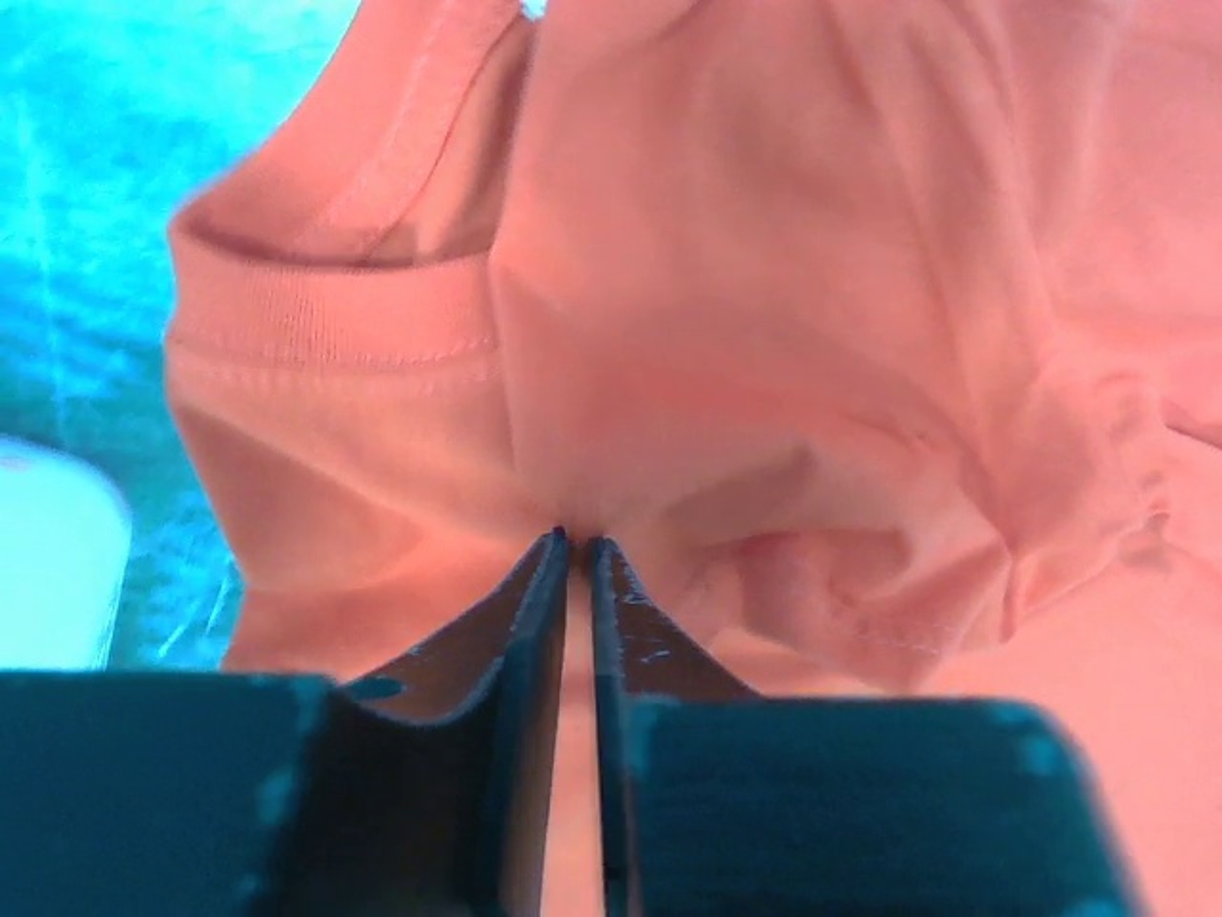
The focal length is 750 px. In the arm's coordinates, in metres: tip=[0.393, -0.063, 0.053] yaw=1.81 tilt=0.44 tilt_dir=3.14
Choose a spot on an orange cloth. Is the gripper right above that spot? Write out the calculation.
Orange cloth: at (821, 300)
Where the gripper would land: (572, 497)
Offset right in the picture ≈ 0.058 m
Offset up in the picture ≈ 0.040 m
Picture right, in the arm's axes = (cos(yaw), sin(yaw)) = (cos(1.81), sin(1.81)) = (-0.237, 0.972)
Picture up, in the arm's axes = (-sin(yaw), cos(yaw)) = (-0.972, -0.237)
Move = offset right * picture right + offset up * picture up = 0.058 * (-0.237, 0.972) + 0.040 * (-0.972, -0.237) = (-0.053, 0.047) m
New position = tip + move = (0.393, -0.063) + (-0.053, 0.047) = (0.340, -0.016) m
Length of the move = sqrt((-0.053)^2 + 0.047^2) = 0.071 m
Lined up (within 0.02 m)? 0.071 >= 0.02, so no
